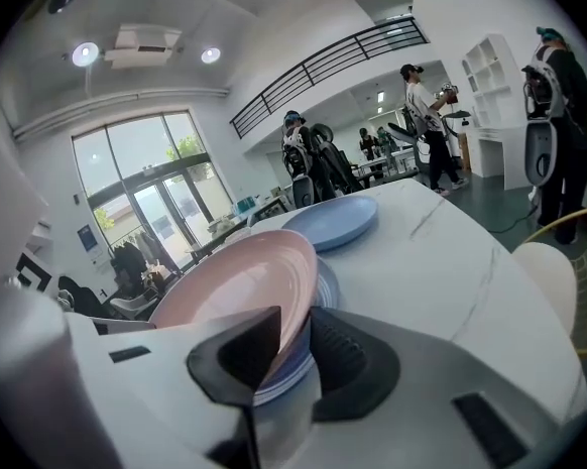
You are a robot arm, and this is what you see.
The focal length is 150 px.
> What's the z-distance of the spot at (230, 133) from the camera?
4.52 m
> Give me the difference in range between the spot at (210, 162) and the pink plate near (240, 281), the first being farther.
4.00 m
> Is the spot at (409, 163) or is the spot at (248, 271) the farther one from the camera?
The spot at (409, 163)
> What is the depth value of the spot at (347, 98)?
3.16 m
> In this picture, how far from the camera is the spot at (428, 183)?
1.98 m
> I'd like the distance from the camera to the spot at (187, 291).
0.17 m
